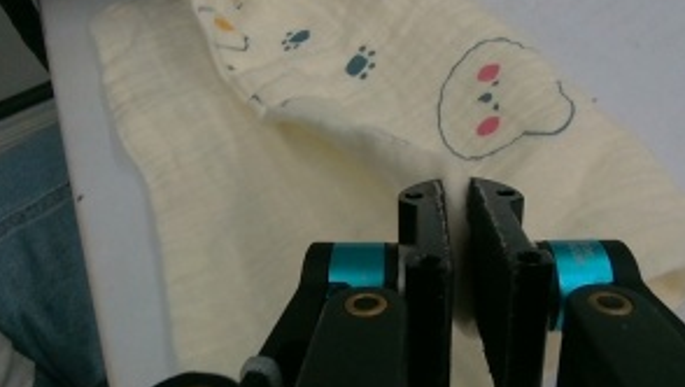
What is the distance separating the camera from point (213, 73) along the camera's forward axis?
255mm

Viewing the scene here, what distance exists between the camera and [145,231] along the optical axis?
20.8 centimetres

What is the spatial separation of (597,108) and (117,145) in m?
0.206

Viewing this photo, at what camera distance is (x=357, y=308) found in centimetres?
7.1

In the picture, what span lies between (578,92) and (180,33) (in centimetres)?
20.6

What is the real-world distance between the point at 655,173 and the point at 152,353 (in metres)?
0.177

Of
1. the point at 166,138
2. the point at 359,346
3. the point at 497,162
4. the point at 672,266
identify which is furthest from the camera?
the point at 166,138

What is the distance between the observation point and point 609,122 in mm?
171

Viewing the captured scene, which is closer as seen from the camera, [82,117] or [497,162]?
[497,162]

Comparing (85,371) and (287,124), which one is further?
(85,371)

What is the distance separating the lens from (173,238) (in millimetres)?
200

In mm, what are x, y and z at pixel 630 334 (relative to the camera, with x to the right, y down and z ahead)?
(36, 18, 59)

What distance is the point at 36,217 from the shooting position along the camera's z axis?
0.354 m

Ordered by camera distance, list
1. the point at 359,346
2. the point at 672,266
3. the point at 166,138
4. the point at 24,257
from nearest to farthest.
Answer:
the point at 359,346 → the point at 672,266 → the point at 166,138 → the point at 24,257

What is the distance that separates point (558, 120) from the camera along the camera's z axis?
170 mm

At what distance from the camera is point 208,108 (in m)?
0.240

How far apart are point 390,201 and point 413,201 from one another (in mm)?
80

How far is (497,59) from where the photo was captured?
18.8 cm

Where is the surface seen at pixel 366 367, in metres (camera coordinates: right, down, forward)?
(0.003, 0.020, 0.058)

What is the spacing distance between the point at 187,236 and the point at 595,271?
0.157 metres

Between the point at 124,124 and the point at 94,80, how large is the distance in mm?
47

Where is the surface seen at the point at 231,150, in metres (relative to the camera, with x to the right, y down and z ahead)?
(-0.046, -0.018, 0.220)

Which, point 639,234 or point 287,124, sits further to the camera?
point 287,124
